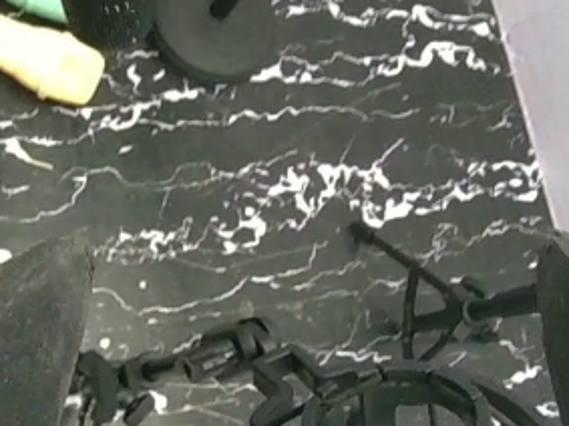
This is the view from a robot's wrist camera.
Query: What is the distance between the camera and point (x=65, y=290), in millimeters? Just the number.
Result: 137
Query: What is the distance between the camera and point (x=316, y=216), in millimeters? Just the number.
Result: 656
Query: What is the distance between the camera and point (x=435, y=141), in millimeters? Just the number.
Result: 729
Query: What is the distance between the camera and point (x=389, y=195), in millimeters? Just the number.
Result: 692
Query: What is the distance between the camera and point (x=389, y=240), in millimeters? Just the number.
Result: 680
